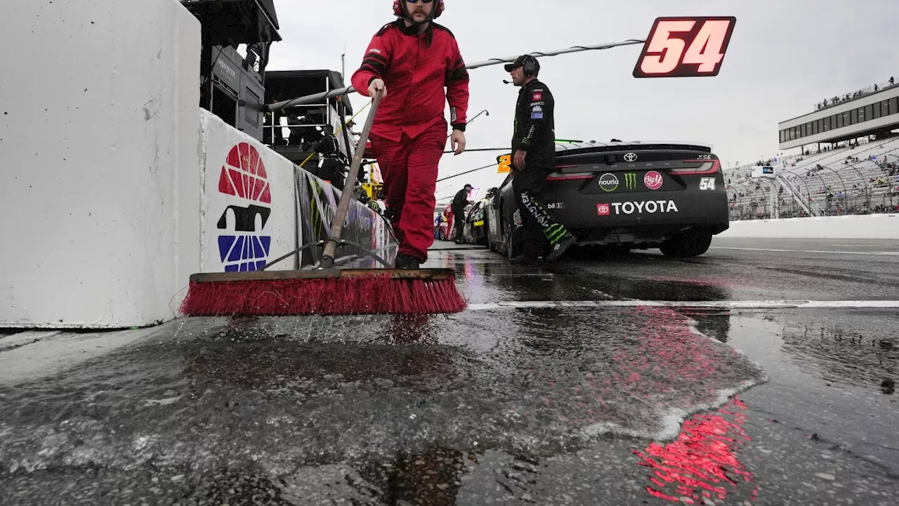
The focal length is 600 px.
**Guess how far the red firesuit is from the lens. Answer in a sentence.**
Relative to the camera, the red firesuit sits at a depth of 393 cm.

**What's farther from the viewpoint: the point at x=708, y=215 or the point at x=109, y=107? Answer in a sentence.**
Of the point at x=708, y=215 and the point at x=109, y=107, the one sitting further away is the point at x=708, y=215.

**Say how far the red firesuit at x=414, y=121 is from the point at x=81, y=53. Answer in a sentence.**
From the red firesuit at x=414, y=121 to the point at x=81, y=53 it is 196 cm.

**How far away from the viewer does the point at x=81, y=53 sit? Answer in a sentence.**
From the look of it, the point at x=81, y=53 is 244 cm from the camera.

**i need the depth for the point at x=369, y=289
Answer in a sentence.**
In this image, the depth of the point at x=369, y=289 is roughly 275 cm.

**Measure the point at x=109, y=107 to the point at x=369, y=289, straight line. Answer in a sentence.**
In the real scene, the point at x=109, y=107 and the point at x=369, y=289 are separated by 131 cm, point to point.

